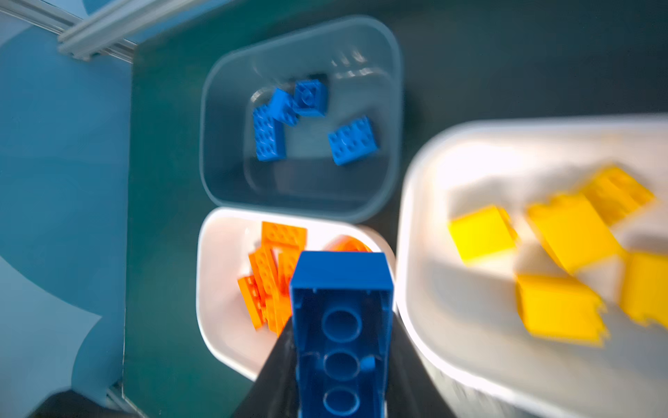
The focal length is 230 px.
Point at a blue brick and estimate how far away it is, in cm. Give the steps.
Position in the image: (270, 137)
Edge pixels: (266, 105), (271, 160)
Size in pixels = √((271 − 266)² + (160 − 105)²) = 55 px
Physical size ≈ 6.5 cm
Distance = focal length × physical size ÷ size in pixels = 230 × 6.5 ÷ 55 = 27.2 cm
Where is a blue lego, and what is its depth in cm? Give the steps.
Position in the image: (351, 141)
Edge pixels: (331, 148), (373, 133)
Size in pixels = √((373 − 331)² + (148 − 133)²) = 45 px
Physical size ≈ 4.6 cm
Distance = focal length × physical size ÷ size in pixels = 230 × 4.6 ÷ 45 = 23.5 cm
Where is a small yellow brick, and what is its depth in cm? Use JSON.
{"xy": [483, 234], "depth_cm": 18.3}
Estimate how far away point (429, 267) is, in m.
0.22
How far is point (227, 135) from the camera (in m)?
0.31
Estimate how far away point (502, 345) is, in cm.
18.8
